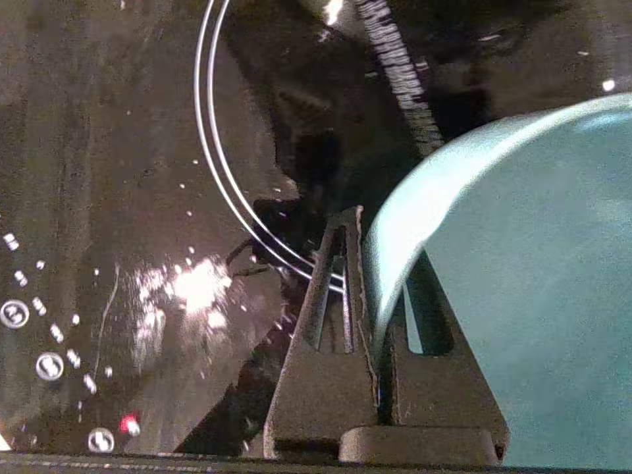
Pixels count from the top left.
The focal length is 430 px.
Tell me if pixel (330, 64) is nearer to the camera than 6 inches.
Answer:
Nope
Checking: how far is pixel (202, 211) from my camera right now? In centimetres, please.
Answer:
20.4 centimetres
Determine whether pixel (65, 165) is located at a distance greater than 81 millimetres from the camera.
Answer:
Yep
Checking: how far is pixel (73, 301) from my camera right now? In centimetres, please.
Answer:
20.8 centimetres
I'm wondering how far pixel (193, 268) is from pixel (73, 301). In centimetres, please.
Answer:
6.0 centimetres
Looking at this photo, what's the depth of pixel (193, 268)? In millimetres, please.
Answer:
208 millimetres
